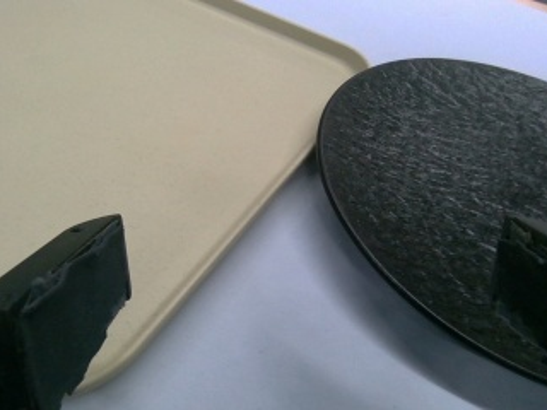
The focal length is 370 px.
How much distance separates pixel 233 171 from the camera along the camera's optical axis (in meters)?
0.195

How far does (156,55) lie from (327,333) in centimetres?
21.2

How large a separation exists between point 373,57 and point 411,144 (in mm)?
111

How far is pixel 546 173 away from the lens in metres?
0.211

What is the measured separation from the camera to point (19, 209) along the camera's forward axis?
0.557 ft

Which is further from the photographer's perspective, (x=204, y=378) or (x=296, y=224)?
(x=296, y=224)

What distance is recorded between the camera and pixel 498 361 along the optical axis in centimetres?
12.5

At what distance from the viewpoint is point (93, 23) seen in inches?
10.65

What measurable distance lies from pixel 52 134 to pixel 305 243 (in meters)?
0.148

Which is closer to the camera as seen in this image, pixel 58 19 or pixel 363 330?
pixel 363 330

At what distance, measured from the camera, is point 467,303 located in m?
0.144

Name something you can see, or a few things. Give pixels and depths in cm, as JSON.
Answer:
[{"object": "dark plate", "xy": [462, 205], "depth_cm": 18.6}]

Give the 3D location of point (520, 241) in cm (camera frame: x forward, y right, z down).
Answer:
(7.8, 5.2, 0.8)

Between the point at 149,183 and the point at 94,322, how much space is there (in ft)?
0.392

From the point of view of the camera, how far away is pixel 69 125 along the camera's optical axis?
0.675ft

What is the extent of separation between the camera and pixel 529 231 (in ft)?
0.253

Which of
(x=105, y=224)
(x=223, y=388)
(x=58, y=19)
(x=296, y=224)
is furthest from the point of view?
(x=58, y=19)

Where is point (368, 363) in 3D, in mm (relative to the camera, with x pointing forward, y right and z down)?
(146, 37, 62)
